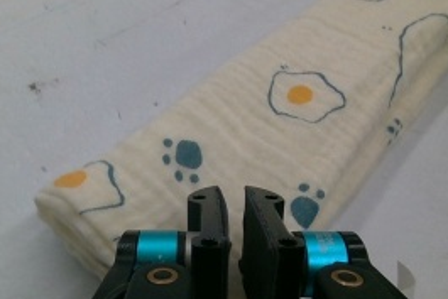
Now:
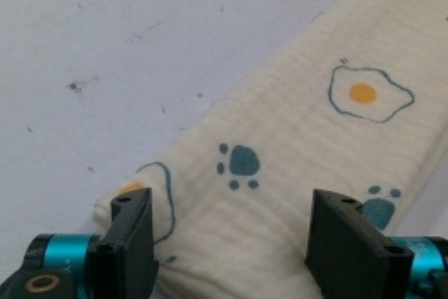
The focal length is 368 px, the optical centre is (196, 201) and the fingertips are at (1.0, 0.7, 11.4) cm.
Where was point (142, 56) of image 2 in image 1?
[104, 62]
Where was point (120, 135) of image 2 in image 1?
[76, 138]
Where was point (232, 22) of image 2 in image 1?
[193, 35]
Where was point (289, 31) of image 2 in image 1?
[246, 47]
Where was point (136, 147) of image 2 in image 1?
[90, 150]
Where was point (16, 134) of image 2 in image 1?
out of view
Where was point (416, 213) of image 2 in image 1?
[343, 223]
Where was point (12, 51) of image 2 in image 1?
out of view
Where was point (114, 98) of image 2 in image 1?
[72, 101]
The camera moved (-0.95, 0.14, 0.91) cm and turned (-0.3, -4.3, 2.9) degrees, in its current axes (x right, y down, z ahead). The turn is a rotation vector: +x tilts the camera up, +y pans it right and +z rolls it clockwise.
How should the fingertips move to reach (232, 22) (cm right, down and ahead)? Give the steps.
Match in image 1: (193, 35)
Lens distortion: small
With the camera's turn undone = (193, 35) rotated by (0.3, 4.3, -2.9) degrees = (212, 32)
Shift in x = 212 − 232 = -20 px
Pixels from centre = 212 − 196 = 16 px
Depth = (focal length × move right − pixels from centre × move ahead) / shift = (368 × (-0.95) − 16 × 0.91) / (-20) = (-349.6 − 14.56) / (-20) = -364.16 / (-20) = 18.2 cm
Right of the camera = (x − centre x) × depth / focal length = (232 − 196) × 18.2 / 368 = 1.8 cm
Down from the camera = (y − centre y) × depth / focal length = (22 − 201) × 18.2 / 368 = -8.9 cm
From the fingertips = (right, down, depth) − fingertips = (1.8, -8.9, 18.2) − (1.0, 0.7, 11.4) = (0.8, -9.6, 6.8) cm
Would closing now pinch that exact spot? no
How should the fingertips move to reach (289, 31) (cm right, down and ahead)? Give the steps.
Match in image 1: (246, 47)
Lens distortion: small
With the camera's turn undone = (246, 47) rotated by (0.3, 4.3, -2.9) degrees = (267, 40)
Shift in x = 267 − 289 = -22 px
Pixels from centre = 267 − 196 = 71 px
Depth = (focal length × move right − pixels from centre × move ahead) / shift = (368 × (-0.95) − 71 × 0.91) / (-22) = (-349.6 − 64.61) / (-22) = -414.21 / (-22) = 18.8 cm
Right of the camera = (x − centre x) × depth / focal length = (289 − 196) × 18.8 / 368 = 4.8 cm
Down from the camera = (y − centre y) × depth / focal length = (31 − 201) × 18.8 / 368 = -8.7 cm
From the fingertips = (right, down, depth) − fingertips = (4.8, -8.7, 18.8) − (1.0, 0.7, 11.4) = (3.8, -9.4, 7.4) cm
Would closing now pinch that exact spot? no
